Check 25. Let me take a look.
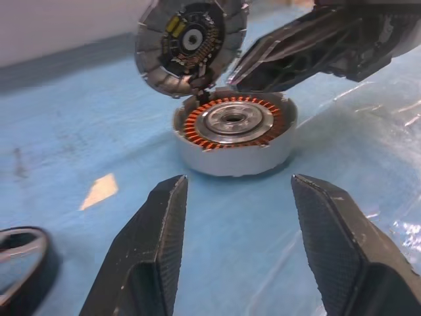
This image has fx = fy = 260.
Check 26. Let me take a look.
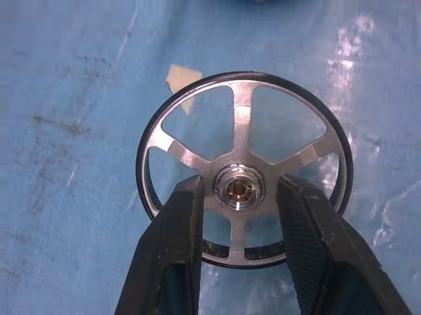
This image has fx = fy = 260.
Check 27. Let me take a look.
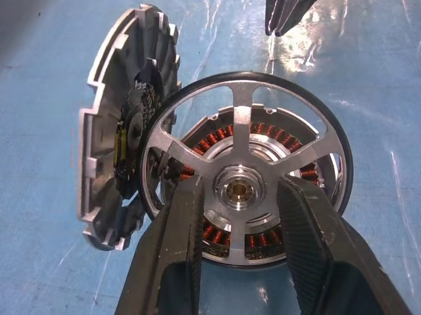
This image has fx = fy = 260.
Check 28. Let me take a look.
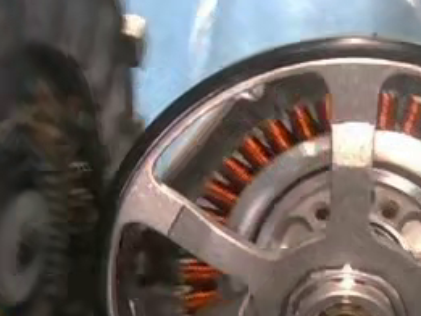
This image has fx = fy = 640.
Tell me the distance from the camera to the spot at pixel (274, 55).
102 millimetres
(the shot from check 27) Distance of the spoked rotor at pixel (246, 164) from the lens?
92 millimetres
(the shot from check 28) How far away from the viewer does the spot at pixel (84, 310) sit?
99 millimetres
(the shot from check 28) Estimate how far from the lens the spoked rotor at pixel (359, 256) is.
93 millimetres
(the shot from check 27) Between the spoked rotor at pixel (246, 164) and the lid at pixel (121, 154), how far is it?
45 millimetres
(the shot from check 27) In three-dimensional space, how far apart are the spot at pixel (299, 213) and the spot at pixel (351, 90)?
157 millimetres
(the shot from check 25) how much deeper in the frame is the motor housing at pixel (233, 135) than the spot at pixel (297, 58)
51 millimetres
